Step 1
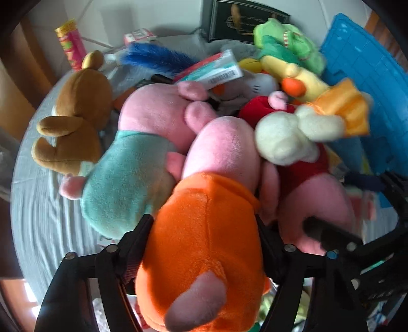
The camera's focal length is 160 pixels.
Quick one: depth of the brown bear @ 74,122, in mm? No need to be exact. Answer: 144 millimetres.
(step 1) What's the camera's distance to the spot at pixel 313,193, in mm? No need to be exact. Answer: Maybe 101 millimetres.
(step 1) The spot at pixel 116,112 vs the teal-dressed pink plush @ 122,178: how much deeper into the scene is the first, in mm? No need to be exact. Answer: About 117 millimetres further away.
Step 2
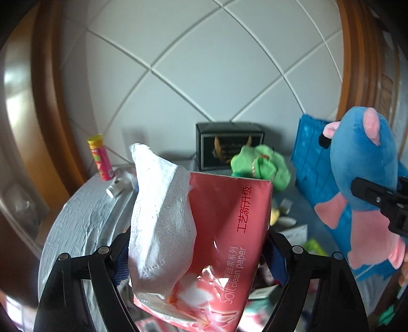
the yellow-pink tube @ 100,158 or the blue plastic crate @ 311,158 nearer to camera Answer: The closer one is the blue plastic crate.
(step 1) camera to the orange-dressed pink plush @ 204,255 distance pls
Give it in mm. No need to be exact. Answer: Maybe 63 millimetres.
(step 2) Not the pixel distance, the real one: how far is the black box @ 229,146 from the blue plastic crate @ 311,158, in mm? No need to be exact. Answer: About 319 millimetres.
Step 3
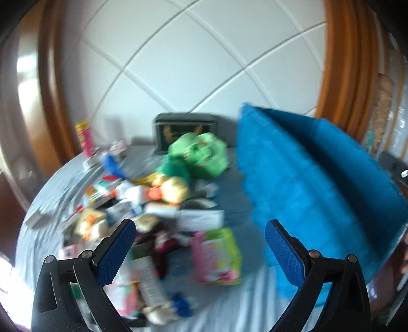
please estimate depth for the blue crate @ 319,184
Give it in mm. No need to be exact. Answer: Roughly 178 millimetres.
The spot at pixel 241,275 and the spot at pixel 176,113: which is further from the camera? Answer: The spot at pixel 176,113 is the more distant one.
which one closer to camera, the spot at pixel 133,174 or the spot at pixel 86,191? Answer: Going with the spot at pixel 86,191.
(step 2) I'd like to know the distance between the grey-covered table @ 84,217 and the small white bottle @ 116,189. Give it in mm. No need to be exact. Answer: Close to 176 millimetres.
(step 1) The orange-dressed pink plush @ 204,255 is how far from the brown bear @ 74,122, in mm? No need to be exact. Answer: Just about 208 millimetres.
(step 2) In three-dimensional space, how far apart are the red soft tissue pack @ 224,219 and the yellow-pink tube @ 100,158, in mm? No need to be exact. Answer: Close to 660 millimetres.
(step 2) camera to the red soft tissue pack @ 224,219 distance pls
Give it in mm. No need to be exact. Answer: I'd say 80 millimetres.
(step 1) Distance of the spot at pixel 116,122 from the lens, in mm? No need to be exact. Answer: Maybe 244 millimetres.
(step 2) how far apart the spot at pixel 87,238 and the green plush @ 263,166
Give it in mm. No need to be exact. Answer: Around 643 millimetres.
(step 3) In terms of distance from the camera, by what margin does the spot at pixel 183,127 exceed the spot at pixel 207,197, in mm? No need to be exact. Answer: The spot at pixel 183,127 is 158 millimetres farther back.
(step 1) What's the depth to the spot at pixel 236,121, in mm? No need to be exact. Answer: The camera is 110 millimetres from the spot at pixel 236,121.
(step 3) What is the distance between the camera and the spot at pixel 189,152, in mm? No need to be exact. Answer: It's 578 millimetres away.
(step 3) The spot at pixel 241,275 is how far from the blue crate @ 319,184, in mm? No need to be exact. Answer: About 305 millimetres.
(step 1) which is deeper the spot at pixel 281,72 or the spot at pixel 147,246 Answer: My answer is the spot at pixel 281,72.
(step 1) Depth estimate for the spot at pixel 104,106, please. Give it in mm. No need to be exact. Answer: Depth: 191 millimetres.
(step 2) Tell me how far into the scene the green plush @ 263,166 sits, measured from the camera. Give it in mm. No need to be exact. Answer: Looks like 507 millimetres.
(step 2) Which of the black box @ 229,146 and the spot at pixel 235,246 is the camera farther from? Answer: That's the black box @ 229,146.
